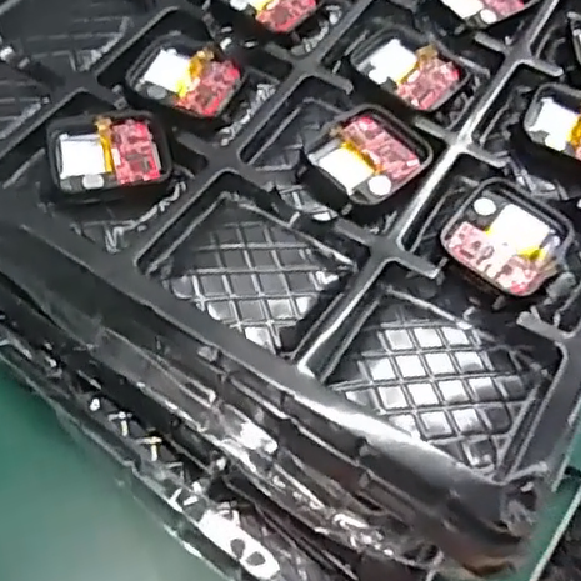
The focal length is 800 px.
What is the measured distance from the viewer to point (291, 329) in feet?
0.855

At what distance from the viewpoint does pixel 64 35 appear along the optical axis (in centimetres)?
31.9

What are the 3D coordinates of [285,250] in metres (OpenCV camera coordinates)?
(-0.002, -0.014, 0.275)

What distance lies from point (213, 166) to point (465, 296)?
0.320 ft

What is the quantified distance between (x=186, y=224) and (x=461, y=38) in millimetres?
151

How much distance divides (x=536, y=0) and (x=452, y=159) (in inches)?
4.49

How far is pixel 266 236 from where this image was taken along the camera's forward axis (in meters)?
0.277

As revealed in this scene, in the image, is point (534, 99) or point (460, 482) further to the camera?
point (534, 99)

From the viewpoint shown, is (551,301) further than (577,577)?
No

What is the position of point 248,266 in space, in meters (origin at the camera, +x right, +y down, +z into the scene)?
(-0.014, -0.008, 0.268)

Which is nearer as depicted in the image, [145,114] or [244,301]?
[244,301]

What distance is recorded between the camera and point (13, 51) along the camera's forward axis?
30.8cm

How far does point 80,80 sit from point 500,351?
18.0 centimetres

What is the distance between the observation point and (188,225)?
27.7 centimetres

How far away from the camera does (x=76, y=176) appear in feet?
0.892

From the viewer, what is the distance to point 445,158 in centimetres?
29.6

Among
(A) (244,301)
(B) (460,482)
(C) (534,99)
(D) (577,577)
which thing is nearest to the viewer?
(B) (460,482)

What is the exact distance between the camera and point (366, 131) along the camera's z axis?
11.87 inches

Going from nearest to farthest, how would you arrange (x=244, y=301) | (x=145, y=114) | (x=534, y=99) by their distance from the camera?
(x=244, y=301), (x=145, y=114), (x=534, y=99)

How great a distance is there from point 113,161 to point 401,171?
0.347ft

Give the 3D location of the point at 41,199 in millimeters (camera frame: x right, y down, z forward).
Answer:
(-87, -32, 271)

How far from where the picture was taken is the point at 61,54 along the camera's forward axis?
0.313m

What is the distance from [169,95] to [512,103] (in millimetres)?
141
